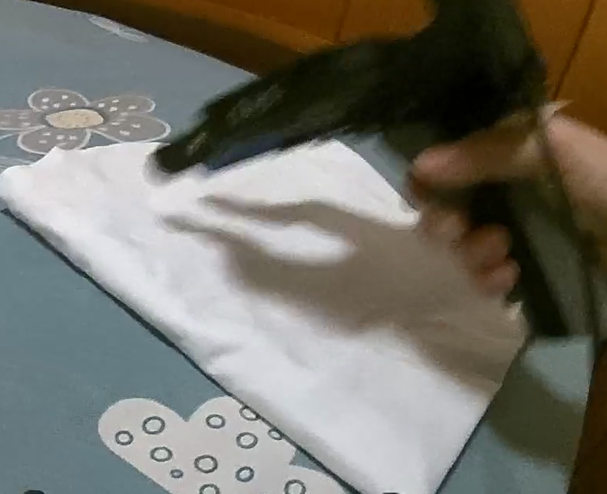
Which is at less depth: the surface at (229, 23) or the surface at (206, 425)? The surface at (206, 425).
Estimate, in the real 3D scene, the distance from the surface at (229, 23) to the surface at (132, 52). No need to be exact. Around 128 mm, point to point.
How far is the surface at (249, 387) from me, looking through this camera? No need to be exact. Depth: 240 mm.
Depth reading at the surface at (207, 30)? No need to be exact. It's 727 mm away.
